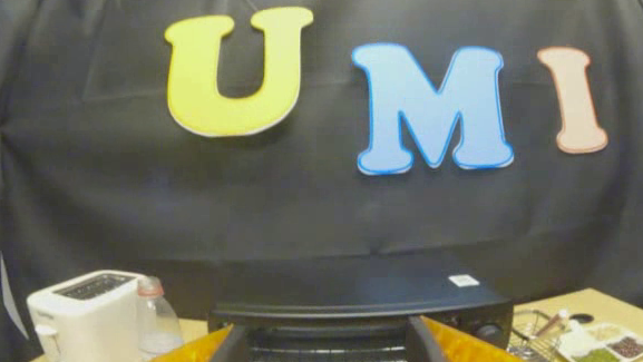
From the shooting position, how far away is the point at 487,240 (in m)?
0.724

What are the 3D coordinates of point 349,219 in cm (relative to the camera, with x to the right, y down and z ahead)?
(5.8, 9.2, 73.6)

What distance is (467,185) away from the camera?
735 mm

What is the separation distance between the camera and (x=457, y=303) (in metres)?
0.366

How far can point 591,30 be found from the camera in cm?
76.7

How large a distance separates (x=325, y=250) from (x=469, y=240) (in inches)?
12.43

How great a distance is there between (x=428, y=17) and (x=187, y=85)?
0.611 metres

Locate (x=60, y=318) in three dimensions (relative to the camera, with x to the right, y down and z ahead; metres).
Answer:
(-0.360, 0.221, 0.363)

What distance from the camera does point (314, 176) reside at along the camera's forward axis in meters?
0.742

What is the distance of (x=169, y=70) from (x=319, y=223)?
522 mm

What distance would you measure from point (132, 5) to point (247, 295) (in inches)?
35.69

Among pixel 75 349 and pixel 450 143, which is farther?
pixel 450 143

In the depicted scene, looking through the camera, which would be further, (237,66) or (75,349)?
(237,66)

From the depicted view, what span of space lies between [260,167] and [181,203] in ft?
0.648

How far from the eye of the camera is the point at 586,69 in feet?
2.472

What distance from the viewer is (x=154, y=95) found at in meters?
0.734

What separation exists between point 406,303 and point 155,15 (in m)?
0.926

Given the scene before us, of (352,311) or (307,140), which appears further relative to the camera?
(307,140)

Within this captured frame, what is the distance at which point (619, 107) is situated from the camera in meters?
0.741

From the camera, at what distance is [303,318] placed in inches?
14.32

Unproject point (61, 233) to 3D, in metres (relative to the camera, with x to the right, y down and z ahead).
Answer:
(-0.653, 0.157, 0.717)
